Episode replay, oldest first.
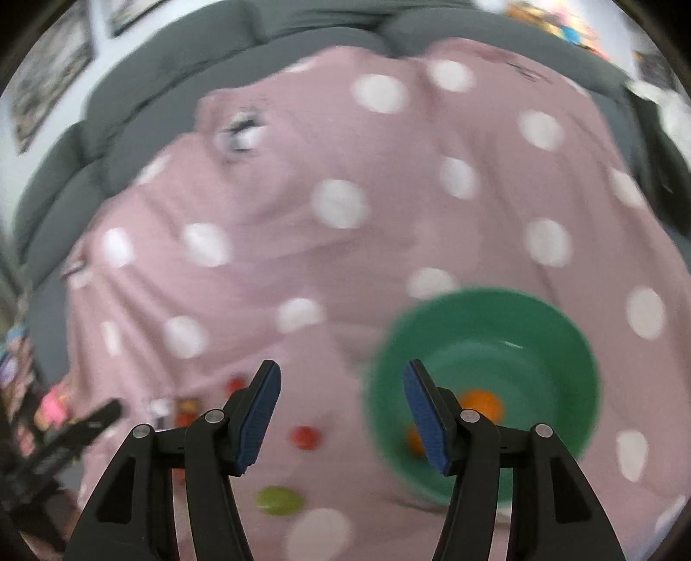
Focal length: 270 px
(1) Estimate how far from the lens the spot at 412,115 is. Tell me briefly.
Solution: It's about 30.7 cm away.
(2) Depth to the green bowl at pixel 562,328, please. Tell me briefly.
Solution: Roughly 18.8 cm from the viewpoint.
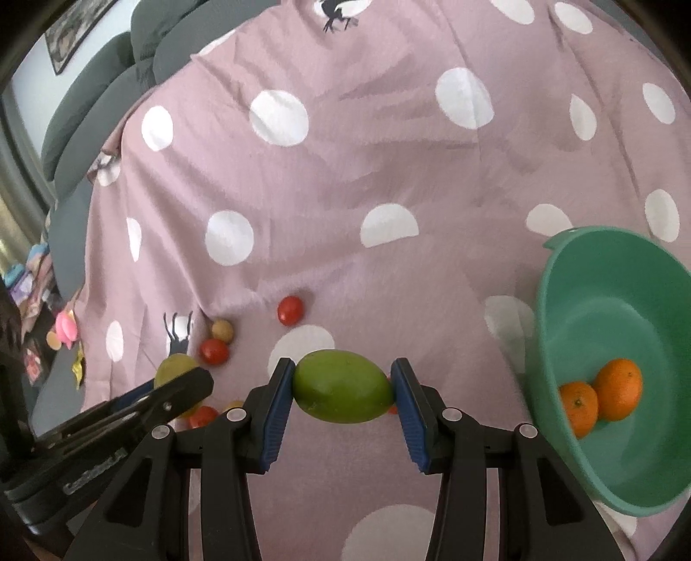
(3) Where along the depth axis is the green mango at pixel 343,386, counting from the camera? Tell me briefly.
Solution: Close to 10.1 cm.
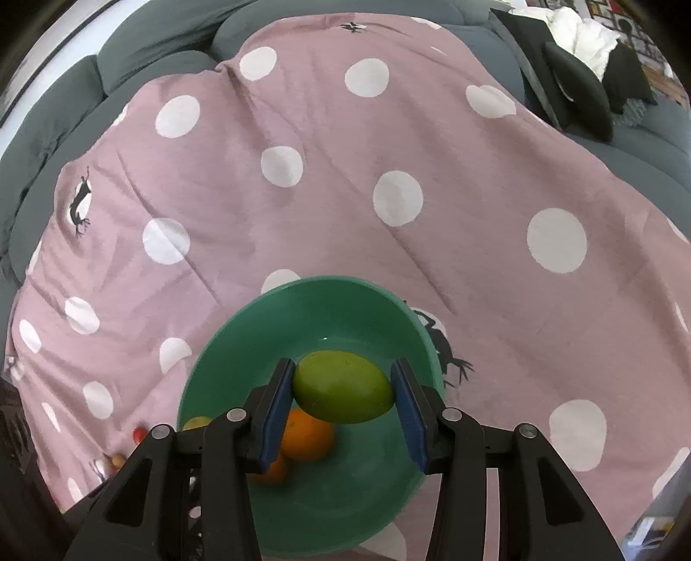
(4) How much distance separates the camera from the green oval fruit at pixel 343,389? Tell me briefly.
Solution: Close to 10.0 cm.
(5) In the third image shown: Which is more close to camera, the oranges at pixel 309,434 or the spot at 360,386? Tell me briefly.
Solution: The closer one is the spot at 360,386.
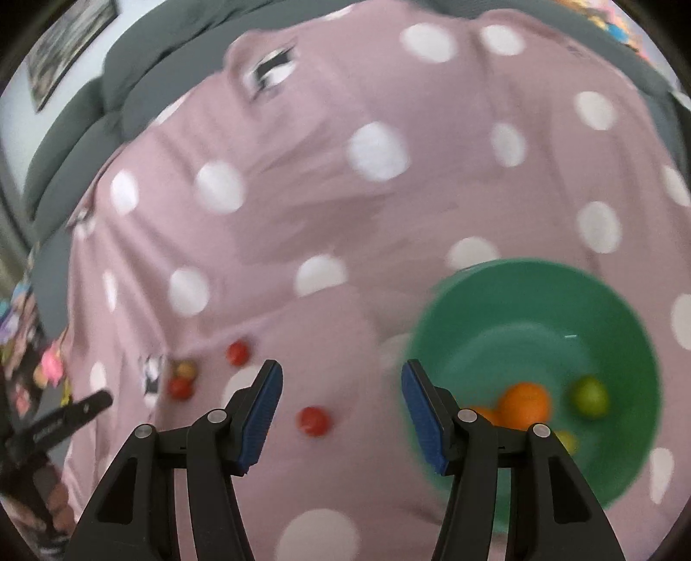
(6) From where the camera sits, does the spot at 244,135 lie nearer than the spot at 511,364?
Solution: No.
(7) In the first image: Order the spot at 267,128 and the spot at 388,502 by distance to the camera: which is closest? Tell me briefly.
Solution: Should be the spot at 388,502.
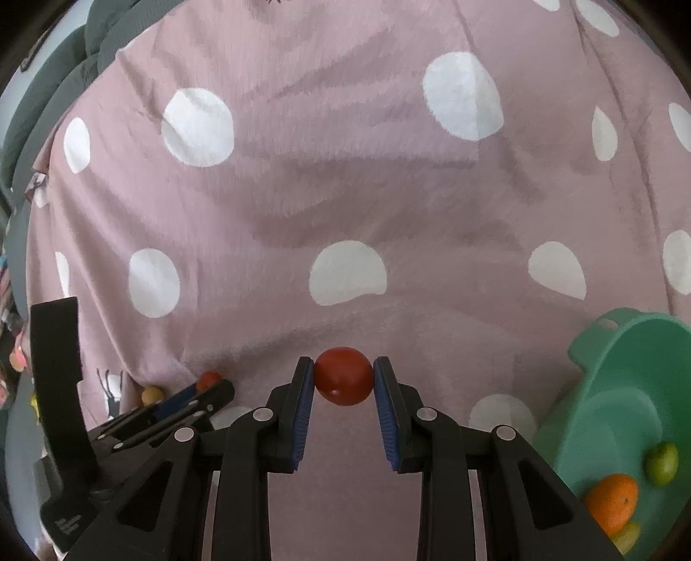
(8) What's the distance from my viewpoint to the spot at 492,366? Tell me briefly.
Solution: It's roughly 14.6 cm from the lens.
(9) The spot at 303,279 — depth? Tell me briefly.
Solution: Maybe 23.8 cm.
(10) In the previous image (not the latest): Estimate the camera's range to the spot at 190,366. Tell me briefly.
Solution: The camera is 30.4 cm from the spot at 190,366.
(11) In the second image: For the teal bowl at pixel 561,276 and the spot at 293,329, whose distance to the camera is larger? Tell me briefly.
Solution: The more distant is the spot at 293,329.
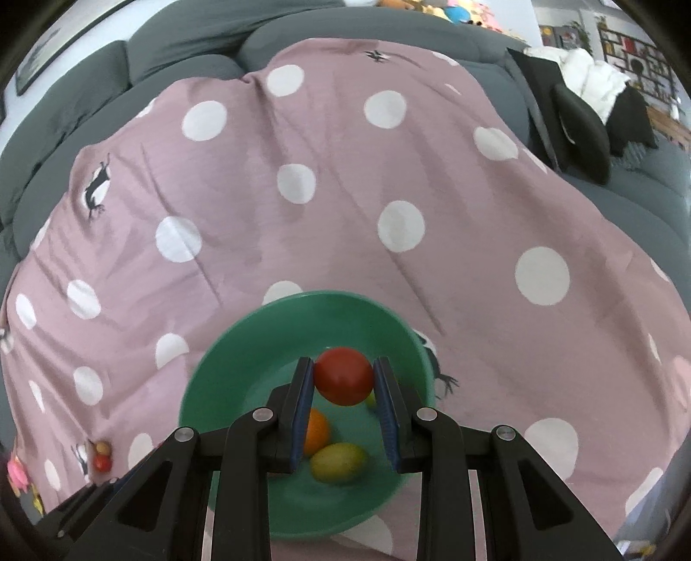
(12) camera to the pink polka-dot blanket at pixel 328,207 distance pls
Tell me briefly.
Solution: Close to 38.3 cm.
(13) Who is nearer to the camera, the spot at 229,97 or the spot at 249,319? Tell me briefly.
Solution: The spot at 249,319 is closer to the camera.
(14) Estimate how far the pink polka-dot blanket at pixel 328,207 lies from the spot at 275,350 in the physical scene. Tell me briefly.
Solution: Roughly 22.7 cm.
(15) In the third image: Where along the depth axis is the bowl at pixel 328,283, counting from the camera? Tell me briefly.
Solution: 21.1 cm, roughly.
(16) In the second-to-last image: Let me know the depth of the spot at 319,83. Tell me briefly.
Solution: It's roughly 13.4 cm from the lens.
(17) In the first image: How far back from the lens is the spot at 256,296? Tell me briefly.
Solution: Somewhere near 39.1 cm.
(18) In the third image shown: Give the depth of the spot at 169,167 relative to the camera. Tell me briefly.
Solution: Depth: 26.2 cm.
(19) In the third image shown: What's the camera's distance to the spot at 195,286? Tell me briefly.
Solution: Depth: 33.8 cm.
